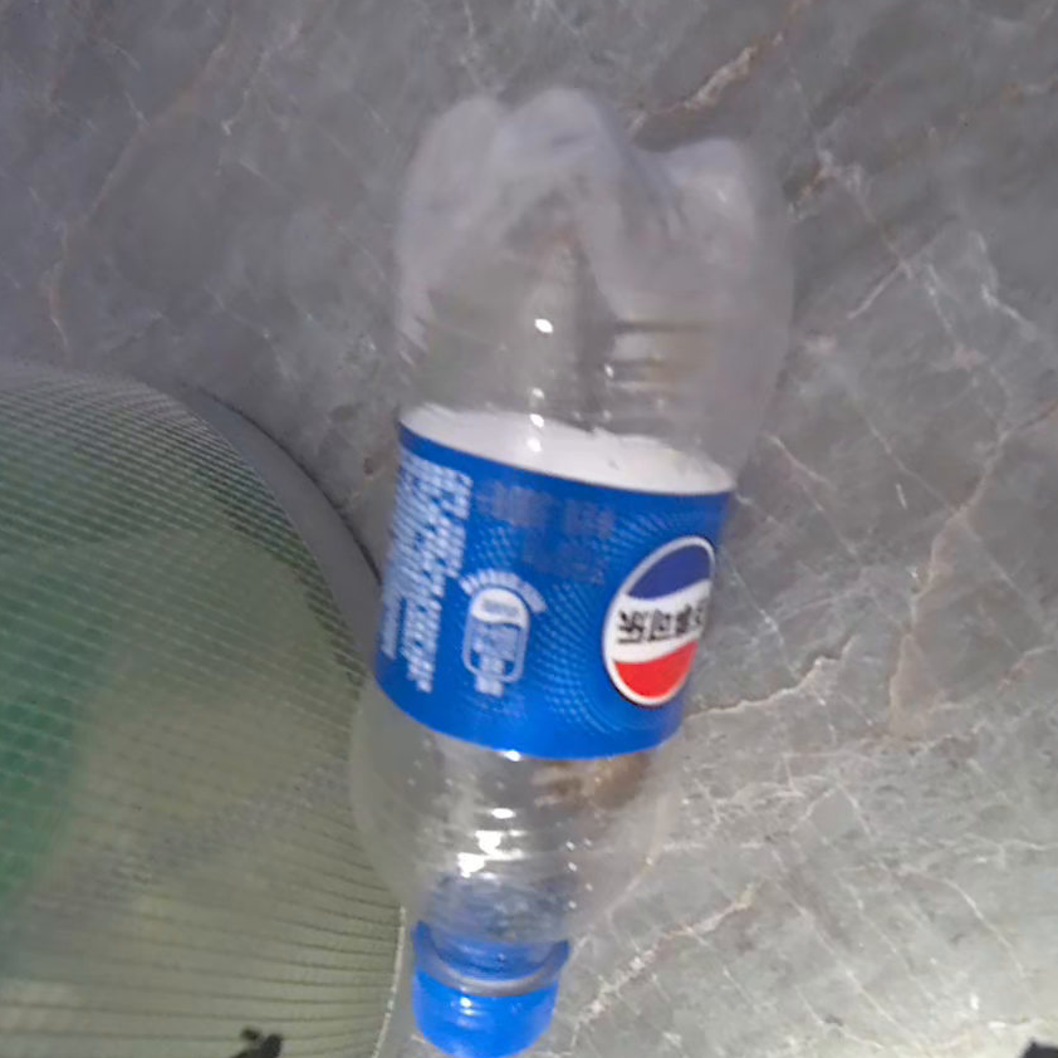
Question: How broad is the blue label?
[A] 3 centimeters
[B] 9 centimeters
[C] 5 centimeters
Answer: C

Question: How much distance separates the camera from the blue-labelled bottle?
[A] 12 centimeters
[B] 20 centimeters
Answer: A

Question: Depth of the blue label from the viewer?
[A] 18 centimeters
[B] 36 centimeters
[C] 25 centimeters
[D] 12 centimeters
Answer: D

